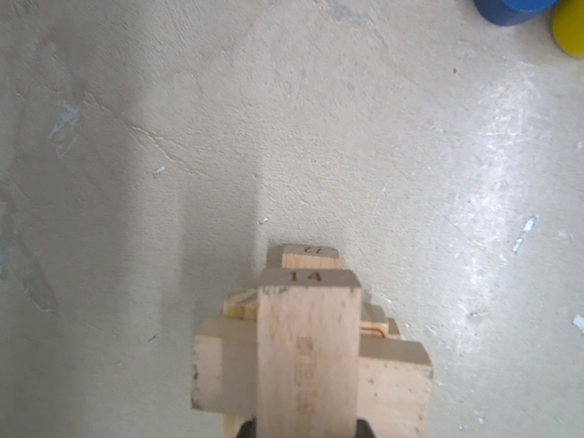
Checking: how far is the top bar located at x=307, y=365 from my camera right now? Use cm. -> roughly 8.2 cm
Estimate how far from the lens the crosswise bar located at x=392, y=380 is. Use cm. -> roughly 10.6 cm
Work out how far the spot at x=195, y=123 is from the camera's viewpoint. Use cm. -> roughly 15.6 cm
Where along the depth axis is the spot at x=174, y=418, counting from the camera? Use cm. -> roughly 18.5 cm
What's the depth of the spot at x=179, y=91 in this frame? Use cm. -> roughly 15.4 cm
